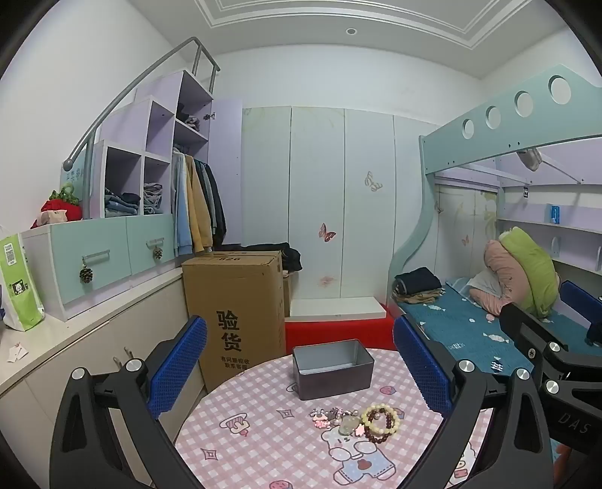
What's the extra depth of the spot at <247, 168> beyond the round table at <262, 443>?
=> 1.35 meters
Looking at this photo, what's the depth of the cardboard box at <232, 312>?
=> 1.02 meters
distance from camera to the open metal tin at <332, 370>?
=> 0.37 meters
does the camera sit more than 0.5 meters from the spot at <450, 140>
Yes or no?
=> yes
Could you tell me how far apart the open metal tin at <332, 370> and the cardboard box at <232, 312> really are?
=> 0.75 meters
